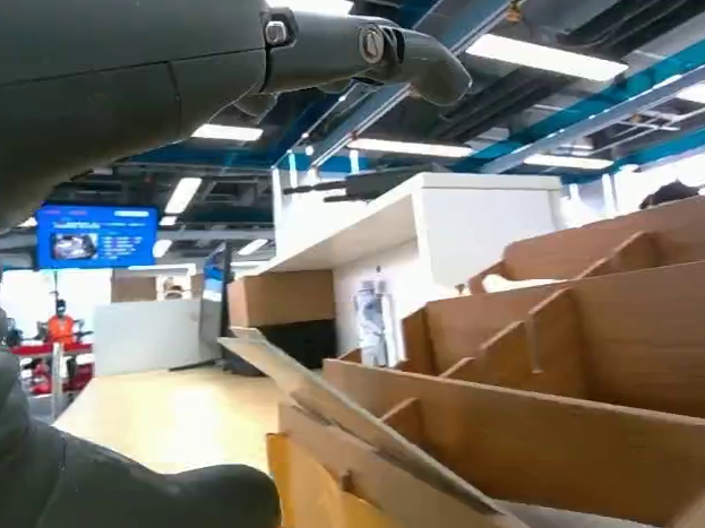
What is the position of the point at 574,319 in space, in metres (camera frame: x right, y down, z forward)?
(0.081, 0.020, 0.182)

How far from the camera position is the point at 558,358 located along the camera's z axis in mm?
177

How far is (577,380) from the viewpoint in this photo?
179 millimetres

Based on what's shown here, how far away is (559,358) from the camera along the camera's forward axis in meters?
0.177

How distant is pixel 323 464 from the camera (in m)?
0.172

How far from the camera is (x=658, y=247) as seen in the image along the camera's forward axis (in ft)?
0.664

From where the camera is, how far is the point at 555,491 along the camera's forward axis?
110 mm

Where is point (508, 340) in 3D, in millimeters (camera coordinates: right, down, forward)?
(53, 26, 170)

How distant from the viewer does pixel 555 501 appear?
111mm

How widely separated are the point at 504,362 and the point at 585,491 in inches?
2.66

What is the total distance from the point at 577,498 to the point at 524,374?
0.225 ft

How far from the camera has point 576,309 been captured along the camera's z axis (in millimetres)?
183

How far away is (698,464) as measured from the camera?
3.16 inches

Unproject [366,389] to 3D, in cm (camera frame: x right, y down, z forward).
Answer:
(0.5, 4.9, 19.3)
